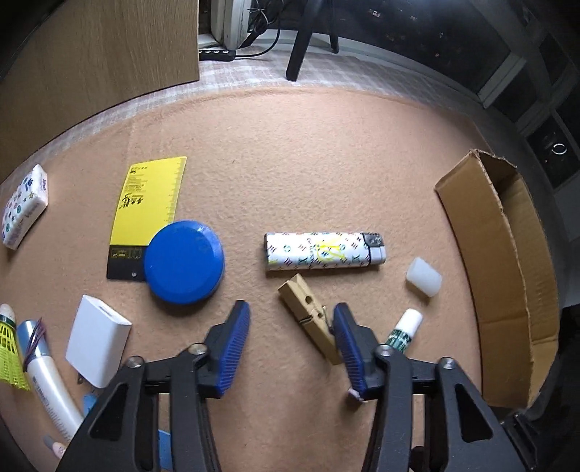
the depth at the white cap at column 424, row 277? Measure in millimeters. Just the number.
144
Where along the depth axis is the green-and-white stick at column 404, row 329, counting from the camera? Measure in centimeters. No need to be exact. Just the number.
13
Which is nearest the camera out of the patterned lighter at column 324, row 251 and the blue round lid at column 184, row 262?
blue round lid
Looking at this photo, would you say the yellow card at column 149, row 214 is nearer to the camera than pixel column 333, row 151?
yep
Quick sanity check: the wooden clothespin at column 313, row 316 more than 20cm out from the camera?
nope
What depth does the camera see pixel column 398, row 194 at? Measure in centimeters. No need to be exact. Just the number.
17
